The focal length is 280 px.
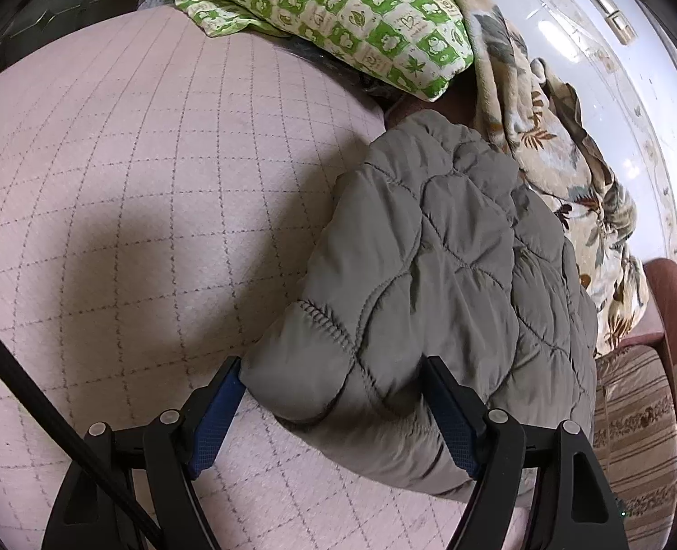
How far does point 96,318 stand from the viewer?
0.10 metres

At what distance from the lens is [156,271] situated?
12.8cm

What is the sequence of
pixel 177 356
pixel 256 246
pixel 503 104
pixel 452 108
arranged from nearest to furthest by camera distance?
1. pixel 177 356
2. pixel 256 246
3. pixel 503 104
4. pixel 452 108

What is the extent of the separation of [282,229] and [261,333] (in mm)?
77

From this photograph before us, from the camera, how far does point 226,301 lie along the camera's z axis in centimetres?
14.6

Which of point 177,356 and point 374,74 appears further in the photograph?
point 374,74

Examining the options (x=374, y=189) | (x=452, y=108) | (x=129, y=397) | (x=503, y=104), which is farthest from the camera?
(x=452, y=108)

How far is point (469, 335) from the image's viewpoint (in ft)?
0.40

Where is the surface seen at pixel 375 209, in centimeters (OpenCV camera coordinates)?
(1.8, -3.3, 13.5)

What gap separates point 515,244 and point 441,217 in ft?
0.29

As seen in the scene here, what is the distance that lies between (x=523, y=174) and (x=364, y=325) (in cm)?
40.7

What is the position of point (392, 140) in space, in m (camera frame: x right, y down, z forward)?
(0.038, -0.093, 0.175)

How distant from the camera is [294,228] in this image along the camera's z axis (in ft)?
0.65

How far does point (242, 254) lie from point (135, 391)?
102 mm

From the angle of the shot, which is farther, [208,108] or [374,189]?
[208,108]

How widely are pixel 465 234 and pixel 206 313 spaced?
6.17 inches

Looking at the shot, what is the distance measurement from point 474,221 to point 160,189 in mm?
205

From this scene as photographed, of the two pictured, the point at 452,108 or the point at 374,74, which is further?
the point at 452,108

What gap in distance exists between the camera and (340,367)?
9.9cm

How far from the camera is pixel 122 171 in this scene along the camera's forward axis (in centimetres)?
13.5

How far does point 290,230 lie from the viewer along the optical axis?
19.6 cm

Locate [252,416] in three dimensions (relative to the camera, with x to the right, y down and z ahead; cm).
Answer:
(-4.6, 7.5, 12.8)

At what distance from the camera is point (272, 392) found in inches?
3.72
